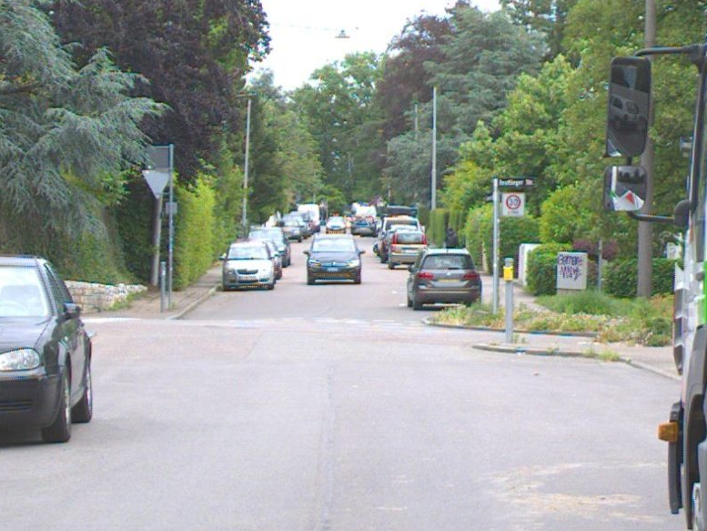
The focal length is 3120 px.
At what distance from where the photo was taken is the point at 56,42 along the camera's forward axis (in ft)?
238

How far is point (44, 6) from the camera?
72.5 m

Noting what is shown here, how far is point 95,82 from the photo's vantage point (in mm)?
75641

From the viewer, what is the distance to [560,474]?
20.2 m

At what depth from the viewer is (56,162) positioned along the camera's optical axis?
73.3 metres

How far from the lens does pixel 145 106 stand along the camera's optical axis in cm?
7375

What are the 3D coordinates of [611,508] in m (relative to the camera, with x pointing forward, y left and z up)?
(17.69, -1.46, -1.37)

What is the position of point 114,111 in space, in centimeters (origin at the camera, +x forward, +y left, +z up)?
(7581, 581, 370)

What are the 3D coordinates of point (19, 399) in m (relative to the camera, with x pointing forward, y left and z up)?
(22.66, 2.43, -0.97)

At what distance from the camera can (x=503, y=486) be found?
1909 cm

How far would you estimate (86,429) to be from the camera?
23054mm

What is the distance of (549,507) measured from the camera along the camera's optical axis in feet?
58.0
